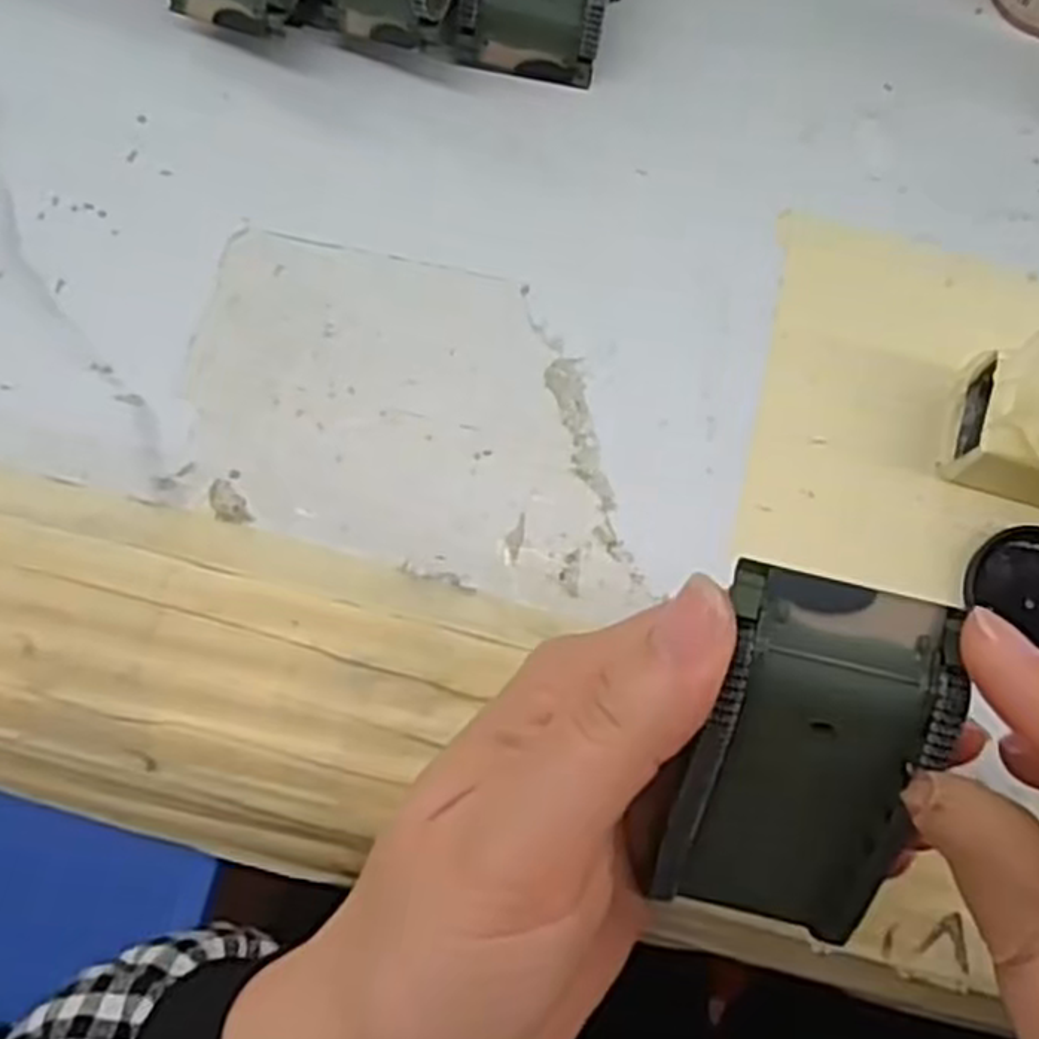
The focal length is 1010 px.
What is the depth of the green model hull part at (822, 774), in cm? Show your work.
Opposite edges: (875, 589), (738, 911)
Physical span ~ 6.8 cm
Span in the image = sqrt((875 - 738)**2 + (911 - 589)**2) = 350 px
Depth = focal length * physical span / span in the image = 1010 * 6.8 / 350 = 19.6 cm
